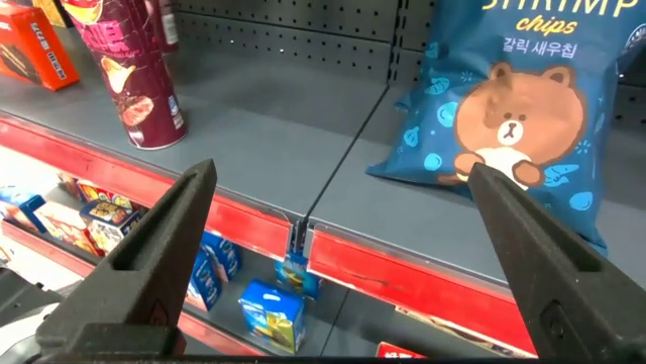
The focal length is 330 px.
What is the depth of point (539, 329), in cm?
8.4
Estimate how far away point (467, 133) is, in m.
0.266
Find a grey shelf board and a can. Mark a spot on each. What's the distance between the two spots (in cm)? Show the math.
Grey shelf board: at (416, 221), depth ≈ 29.5 cm
Can: at (113, 23), depth ≈ 27.8 cm
Offset across the image ≈ 31.4 cm
Depth offset = 29.5 − 27.8 = 1.7 cm
Distance = √(offset across the image² + depth offset²) = √(31.4² + 1.7²) = 31.4 cm
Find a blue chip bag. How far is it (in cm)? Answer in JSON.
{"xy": [508, 104], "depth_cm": 24.6}
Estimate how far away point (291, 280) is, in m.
0.641
